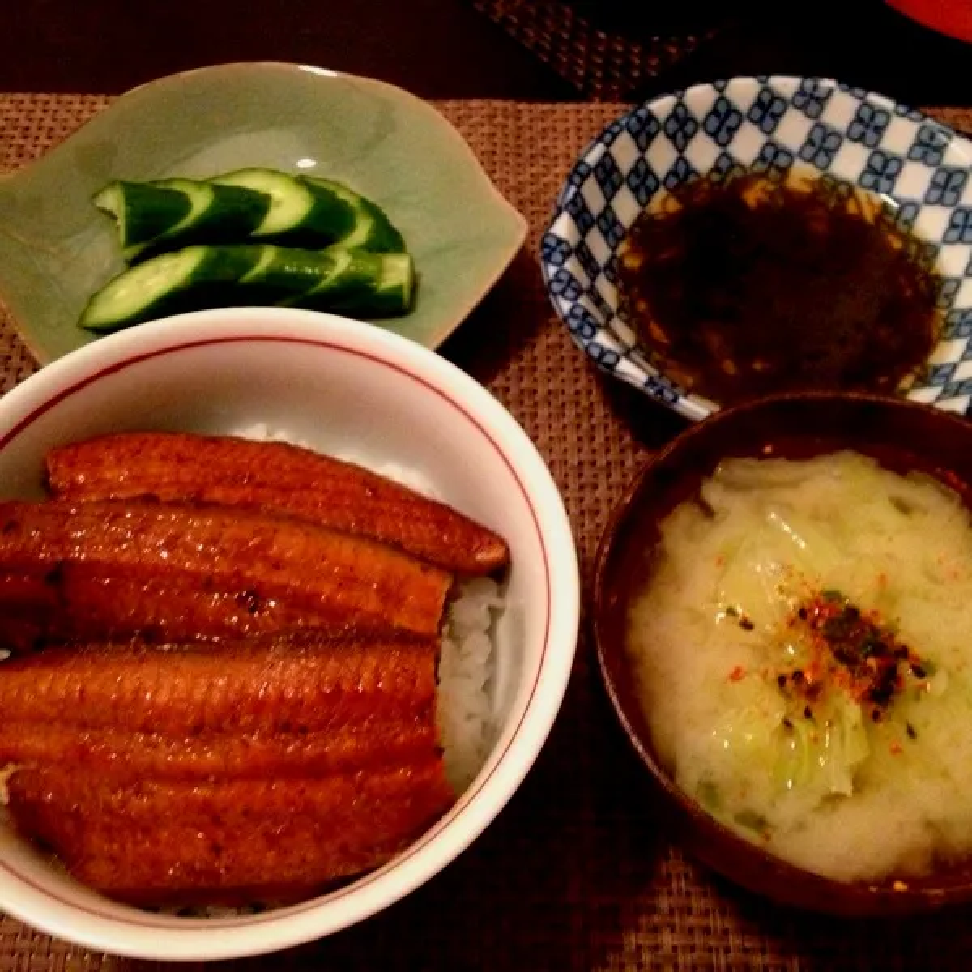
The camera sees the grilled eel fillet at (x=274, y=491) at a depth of 0.368 m.
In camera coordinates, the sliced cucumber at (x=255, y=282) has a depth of 0.461 m.
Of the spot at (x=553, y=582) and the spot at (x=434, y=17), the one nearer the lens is the spot at (x=553, y=582).
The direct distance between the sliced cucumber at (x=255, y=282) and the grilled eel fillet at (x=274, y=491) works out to 0.111 m.
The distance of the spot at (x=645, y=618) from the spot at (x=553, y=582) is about 0.038 m.
